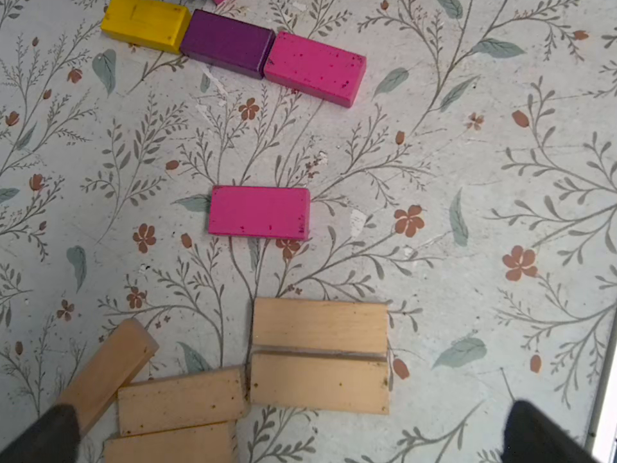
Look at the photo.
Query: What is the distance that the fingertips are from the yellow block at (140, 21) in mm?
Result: 274
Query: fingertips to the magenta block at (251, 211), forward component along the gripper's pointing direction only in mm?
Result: 161
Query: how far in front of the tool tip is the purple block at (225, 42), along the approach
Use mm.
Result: 230
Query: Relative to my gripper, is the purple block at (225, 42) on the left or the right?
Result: left
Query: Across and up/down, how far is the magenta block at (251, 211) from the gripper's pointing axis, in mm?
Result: 21 to the left and 45 down
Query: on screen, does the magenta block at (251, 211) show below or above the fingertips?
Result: above
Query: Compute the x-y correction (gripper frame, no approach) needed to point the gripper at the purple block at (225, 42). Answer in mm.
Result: 41 to the left and 34 up
